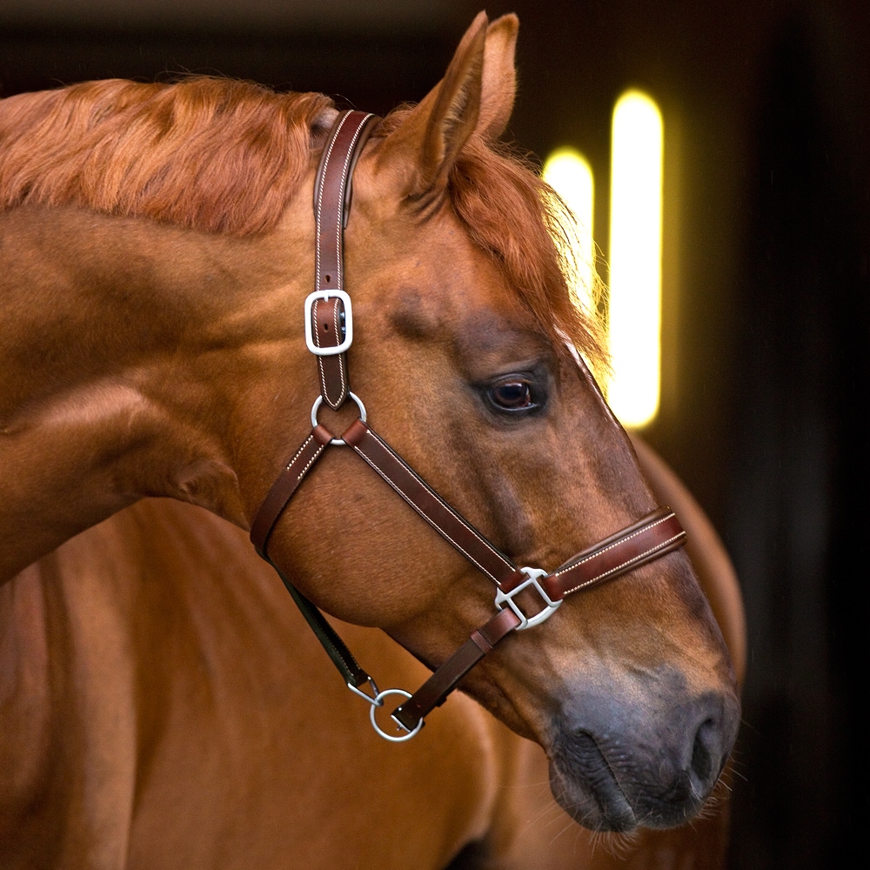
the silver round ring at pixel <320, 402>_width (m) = 0.05
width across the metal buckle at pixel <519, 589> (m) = 0.05
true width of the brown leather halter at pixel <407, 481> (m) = 0.35
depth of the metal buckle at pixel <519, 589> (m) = 1.27
